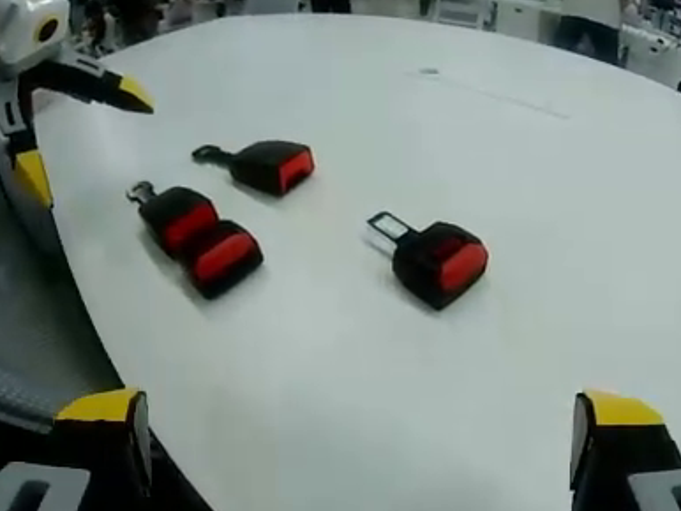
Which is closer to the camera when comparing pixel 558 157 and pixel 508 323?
pixel 508 323

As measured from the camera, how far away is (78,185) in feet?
1.33

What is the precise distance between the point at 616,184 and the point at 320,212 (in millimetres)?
366

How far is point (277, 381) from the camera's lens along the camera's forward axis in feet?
0.68

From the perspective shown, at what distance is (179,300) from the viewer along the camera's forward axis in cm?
25.6

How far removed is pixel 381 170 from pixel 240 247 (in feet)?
0.63

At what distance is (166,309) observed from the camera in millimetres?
249

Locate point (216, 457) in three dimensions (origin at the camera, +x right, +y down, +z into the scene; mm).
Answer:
(-66, 107, 169)

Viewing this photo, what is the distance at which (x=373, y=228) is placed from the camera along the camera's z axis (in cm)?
30.4

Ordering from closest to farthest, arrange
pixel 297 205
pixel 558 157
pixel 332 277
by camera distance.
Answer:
pixel 332 277
pixel 297 205
pixel 558 157

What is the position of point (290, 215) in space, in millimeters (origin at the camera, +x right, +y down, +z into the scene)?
(-45, -35, 329)

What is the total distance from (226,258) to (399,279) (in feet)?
0.40

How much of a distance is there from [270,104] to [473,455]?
1.769 feet

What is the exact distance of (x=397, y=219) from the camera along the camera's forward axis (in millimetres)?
310

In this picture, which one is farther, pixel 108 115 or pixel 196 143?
pixel 108 115

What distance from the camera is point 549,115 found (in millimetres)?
534

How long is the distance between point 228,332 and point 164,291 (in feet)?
0.23

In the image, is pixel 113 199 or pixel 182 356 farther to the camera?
pixel 113 199

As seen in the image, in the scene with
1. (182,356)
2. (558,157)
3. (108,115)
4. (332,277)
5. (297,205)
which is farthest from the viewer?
(108,115)

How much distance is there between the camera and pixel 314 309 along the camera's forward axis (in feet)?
0.81

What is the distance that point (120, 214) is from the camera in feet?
1.14

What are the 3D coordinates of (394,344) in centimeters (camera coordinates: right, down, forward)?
(3.3, 5.5, 22.3)

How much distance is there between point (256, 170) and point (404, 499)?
0.30 metres
